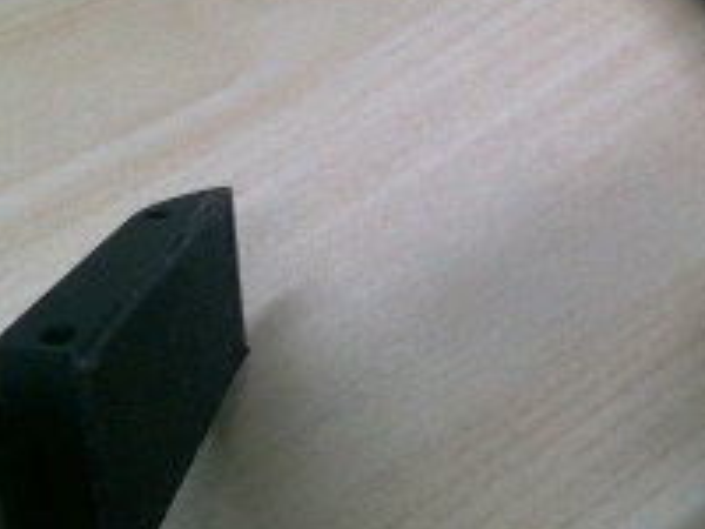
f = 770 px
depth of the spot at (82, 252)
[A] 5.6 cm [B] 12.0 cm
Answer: [B] 12.0 cm
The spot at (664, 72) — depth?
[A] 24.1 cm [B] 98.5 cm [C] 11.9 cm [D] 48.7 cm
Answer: [C] 11.9 cm
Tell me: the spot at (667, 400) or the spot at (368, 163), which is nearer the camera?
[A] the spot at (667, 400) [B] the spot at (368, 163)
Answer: [A] the spot at (667, 400)
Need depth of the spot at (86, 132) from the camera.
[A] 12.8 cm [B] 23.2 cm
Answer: [A] 12.8 cm
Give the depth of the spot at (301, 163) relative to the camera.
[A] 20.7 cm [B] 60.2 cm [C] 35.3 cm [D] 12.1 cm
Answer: [D] 12.1 cm
